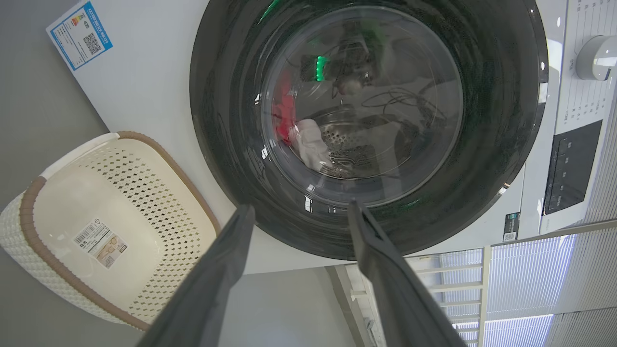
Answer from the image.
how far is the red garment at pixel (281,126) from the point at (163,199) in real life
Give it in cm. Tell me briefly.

~26.0 centimetres

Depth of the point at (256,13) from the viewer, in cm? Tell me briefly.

The point at (256,13) sits about 26.7 centimetres away.

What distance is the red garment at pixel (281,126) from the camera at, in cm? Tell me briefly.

41.3 centimetres from the camera.

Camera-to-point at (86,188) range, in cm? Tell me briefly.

About 36.9 centimetres.

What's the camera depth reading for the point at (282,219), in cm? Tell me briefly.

Around 38.5 centimetres.

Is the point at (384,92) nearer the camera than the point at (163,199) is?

Yes

